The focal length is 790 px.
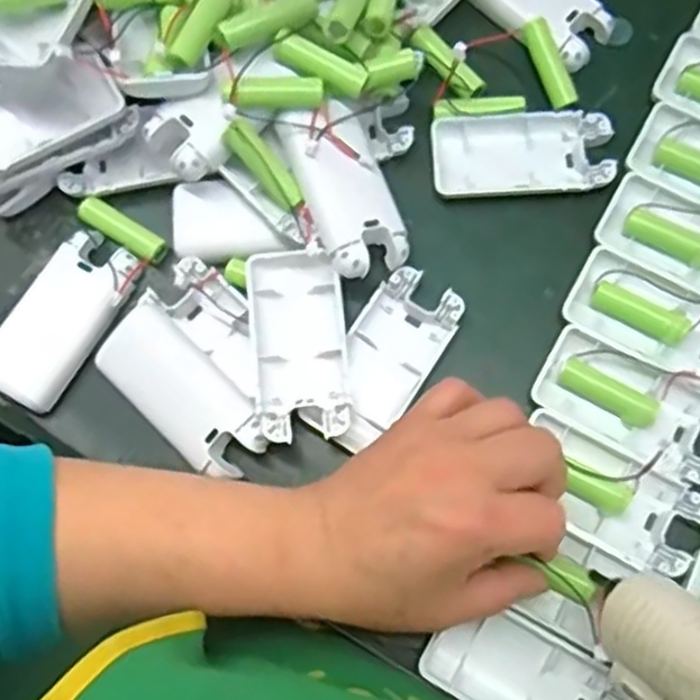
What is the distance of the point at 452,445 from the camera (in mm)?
332

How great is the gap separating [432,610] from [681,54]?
32.1 cm

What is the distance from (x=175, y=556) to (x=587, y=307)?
0.759 ft

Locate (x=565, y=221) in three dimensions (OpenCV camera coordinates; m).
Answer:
(0.114, -0.068, 0.414)

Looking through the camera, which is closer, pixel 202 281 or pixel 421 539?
pixel 421 539

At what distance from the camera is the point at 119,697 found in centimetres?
25.2

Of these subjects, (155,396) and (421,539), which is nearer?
(421,539)

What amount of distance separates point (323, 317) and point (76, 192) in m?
0.151

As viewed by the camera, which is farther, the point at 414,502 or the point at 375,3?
the point at 375,3

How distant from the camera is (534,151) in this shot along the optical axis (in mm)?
429

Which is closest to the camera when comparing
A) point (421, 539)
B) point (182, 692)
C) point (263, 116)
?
point (182, 692)

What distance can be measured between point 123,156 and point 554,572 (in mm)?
315

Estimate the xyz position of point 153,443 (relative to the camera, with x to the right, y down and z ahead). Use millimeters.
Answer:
(-100, 48, 409)

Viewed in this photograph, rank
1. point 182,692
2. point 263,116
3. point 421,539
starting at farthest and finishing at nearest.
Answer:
point 263,116 > point 421,539 > point 182,692

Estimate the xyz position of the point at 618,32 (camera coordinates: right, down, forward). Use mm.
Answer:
(152, -180, 443)

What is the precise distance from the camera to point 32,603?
0.321 meters

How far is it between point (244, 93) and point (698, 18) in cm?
25.4

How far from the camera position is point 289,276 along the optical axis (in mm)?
400

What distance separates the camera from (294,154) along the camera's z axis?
1.294 feet

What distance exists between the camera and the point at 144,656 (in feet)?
0.883

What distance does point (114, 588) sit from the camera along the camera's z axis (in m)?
0.320

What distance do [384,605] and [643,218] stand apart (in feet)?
0.777

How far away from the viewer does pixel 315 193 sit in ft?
1.286
